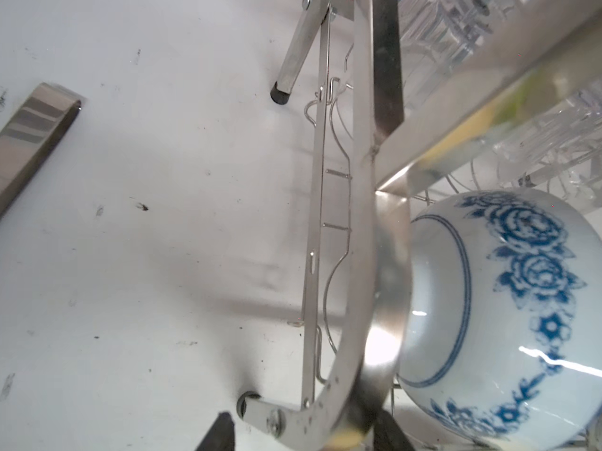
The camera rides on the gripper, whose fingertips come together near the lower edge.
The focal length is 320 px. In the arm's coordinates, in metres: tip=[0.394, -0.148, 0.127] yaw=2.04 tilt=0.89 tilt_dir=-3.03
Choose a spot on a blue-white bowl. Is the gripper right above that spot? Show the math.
Blue-white bowl: pixel (513, 320)
Where the gripper would land: (300, 427)
Error right in the image ≈ 0.072 m
Error up in the image ≈ 0.030 m
Image right, in the arm's axes = (cos(yaw), sin(yaw)) = (cos(2.04), sin(2.04)) = (-0.452, 0.892)
Image up, in the arm's axes = (-sin(yaw), cos(yaw)) = (-0.892, -0.452)
Move = error right × image right + error up × image up = 0.072 × (-0.452, 0.892) + 0.030 × (-0.892, -0.452) = (-0.059, 0.051) m
New position = tip + move = (0.394, -0.148) + (-0.059, 0.051) = (0.335, -0.097) m
Distance to move = √((-0.059)² + 0.051²) = 0.078 m
Lined up (within 0.02 m)? 0.078 ≥ 0.02, so no
